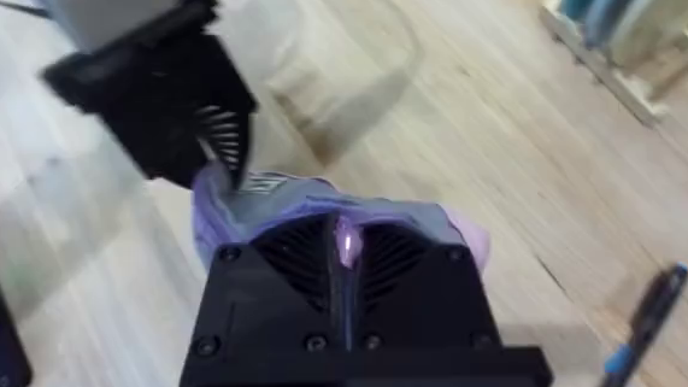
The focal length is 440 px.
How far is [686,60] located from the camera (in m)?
0.349

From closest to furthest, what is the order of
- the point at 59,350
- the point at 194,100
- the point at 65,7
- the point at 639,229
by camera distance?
the point at 65,7 → the point at 194,100 → the point at 639,229 → the point at 59,350

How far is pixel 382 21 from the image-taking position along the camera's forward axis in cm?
40.0

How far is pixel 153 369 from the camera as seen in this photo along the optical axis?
0.344m

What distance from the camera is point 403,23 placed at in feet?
1.302

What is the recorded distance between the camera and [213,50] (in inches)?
10.03

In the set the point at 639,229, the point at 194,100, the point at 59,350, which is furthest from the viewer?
the point at 59,350

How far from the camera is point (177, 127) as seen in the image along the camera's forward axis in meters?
0.264

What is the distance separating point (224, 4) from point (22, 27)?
218 mm

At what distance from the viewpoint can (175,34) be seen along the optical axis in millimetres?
231

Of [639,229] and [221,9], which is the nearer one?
[639,229]

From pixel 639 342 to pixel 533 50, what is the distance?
0.783 feet

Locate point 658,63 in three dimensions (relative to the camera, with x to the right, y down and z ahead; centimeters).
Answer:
(24.8, -10.3, 34.8)

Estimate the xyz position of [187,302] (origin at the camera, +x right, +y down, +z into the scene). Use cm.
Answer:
(-12.6, 8.7, 35.5)

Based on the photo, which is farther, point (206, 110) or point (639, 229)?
point (639, 229)

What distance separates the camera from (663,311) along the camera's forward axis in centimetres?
30.4

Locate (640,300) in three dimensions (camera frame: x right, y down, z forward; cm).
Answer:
(21.0, 7.6, 31.5)

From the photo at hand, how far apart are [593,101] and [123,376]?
17.07 inches

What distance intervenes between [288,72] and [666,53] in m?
0.310

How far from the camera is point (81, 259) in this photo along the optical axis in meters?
0.376

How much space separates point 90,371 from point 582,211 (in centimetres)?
40.3

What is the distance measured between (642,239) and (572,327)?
0.276 feet

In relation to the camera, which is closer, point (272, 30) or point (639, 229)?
point (639, 229)
